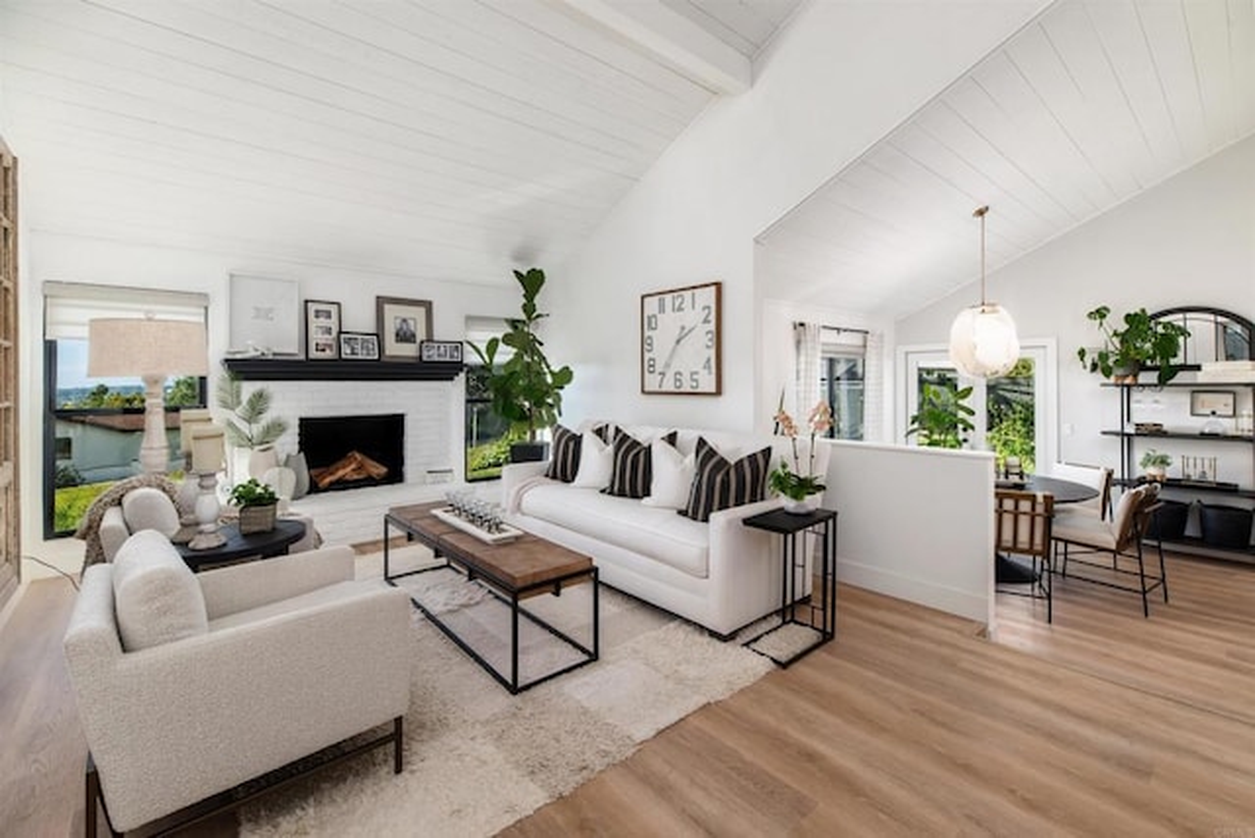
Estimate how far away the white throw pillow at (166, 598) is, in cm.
161.5
